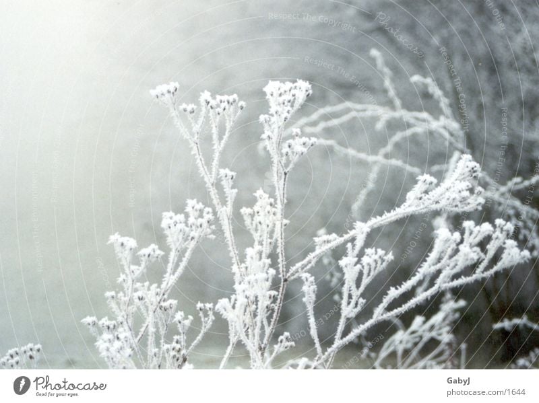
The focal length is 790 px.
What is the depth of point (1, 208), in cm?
63.7
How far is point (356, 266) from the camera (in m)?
0.627
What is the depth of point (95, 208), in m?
0.636
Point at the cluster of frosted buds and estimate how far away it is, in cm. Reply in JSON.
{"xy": [448, 190], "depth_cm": 63.5}
